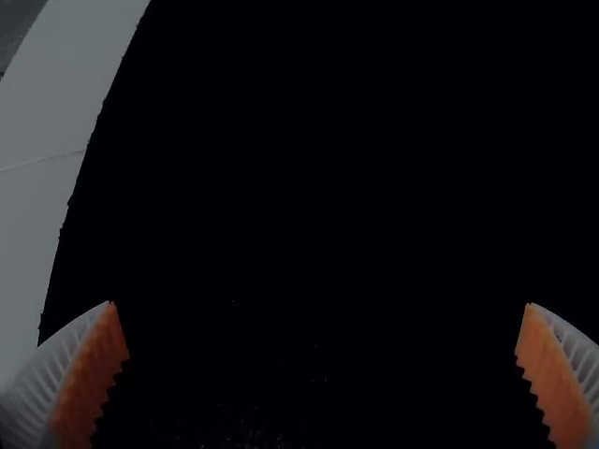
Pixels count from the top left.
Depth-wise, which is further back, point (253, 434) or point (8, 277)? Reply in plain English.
Point (8, 277), I'd say.
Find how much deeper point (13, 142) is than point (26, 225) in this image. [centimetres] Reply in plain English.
I'd say 4.8 cm.
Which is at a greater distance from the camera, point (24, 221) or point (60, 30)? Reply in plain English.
Point (60, 30), it's more distant.
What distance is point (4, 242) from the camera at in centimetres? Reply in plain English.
Somewhere near 29.0 cm.
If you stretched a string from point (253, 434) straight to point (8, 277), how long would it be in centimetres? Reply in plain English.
They're about 20.5 cm apart.
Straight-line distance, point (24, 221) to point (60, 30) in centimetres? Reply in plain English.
My estimate is 22.9 cm.
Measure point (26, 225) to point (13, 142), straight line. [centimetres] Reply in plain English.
Just about 9.9 cm.
